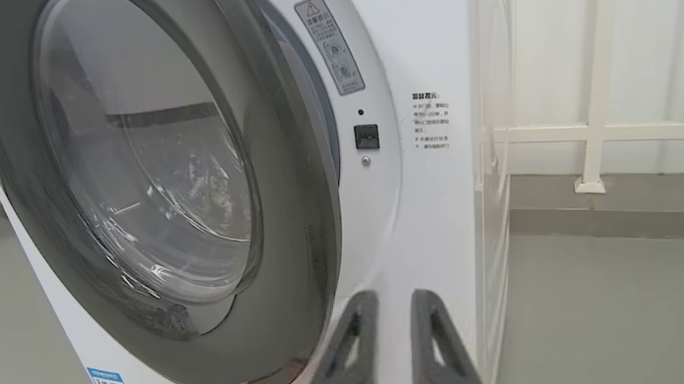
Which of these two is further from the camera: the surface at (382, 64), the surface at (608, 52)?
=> The surface at (608, 52)
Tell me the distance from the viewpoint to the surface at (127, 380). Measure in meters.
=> 0.727 meters
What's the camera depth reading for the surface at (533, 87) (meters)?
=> 1.370 meters
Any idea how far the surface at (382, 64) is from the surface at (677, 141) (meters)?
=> 1.251 meters
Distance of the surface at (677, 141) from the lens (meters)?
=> 1.292 meters
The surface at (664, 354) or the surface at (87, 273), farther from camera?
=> The surface at (664, 354)
